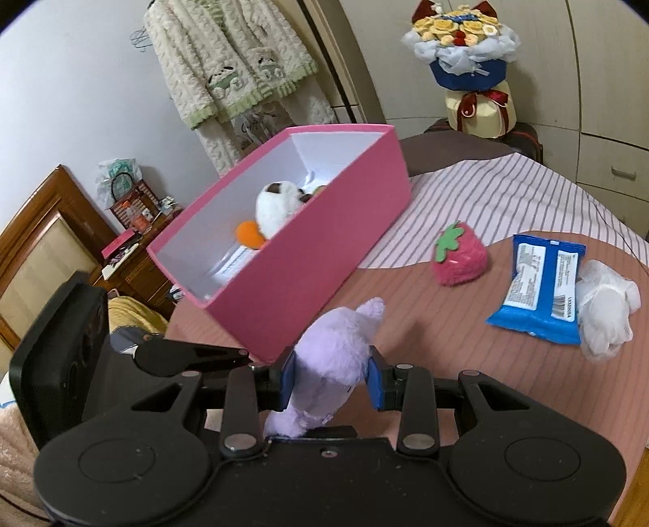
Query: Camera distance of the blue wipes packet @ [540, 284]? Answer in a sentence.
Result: The blue wipes packet @ [540, 284] is at a depth of 22.0 cm.
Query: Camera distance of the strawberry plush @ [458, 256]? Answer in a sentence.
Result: The strawberry plush @ [458, 256] is at a depth of 26.4 cm.
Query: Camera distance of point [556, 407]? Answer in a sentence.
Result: Point [556, 407] is at a depth of 17.5 cm.
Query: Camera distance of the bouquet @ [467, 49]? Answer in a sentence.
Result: The bouquet @ [467, 49] is at a depth of 44.2 cm.
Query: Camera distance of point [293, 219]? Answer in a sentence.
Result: Point [293, 219] is at a depth of 25.6 cm.
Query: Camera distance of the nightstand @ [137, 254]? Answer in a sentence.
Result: The nightstand @ [137, 254] is at a depth of 111.9 cm.
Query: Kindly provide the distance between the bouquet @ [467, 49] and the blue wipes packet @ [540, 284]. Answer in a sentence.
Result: The Euclidean distance from the bouquet @ [467, 49] to the blue wipes packet @ [540, 284] measures 56.1 cm.
